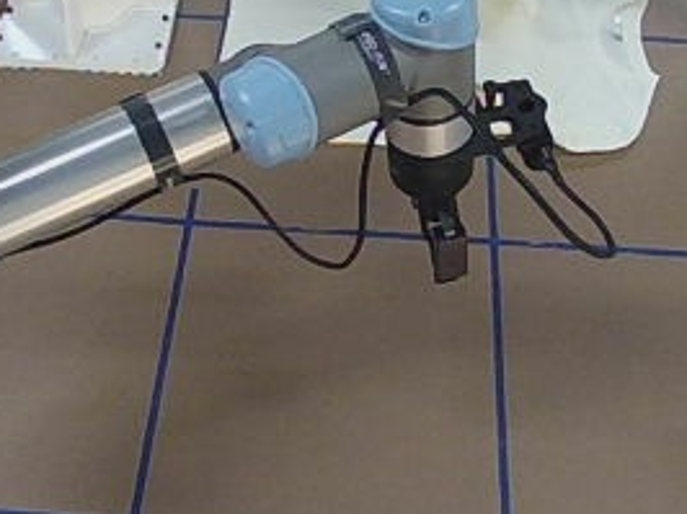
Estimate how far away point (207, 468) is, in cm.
105.9
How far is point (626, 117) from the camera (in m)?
1.353
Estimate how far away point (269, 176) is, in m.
1.300
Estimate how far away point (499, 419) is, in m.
1.094
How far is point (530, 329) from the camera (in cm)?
116.3
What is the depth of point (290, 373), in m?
1.126
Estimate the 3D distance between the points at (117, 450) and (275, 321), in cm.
24.1
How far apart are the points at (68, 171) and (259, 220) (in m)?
0.518
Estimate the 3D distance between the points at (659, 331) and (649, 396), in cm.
9.3
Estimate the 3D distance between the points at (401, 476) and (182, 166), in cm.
46.5
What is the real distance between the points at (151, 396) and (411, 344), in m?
0.315
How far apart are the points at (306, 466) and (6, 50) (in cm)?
78.8
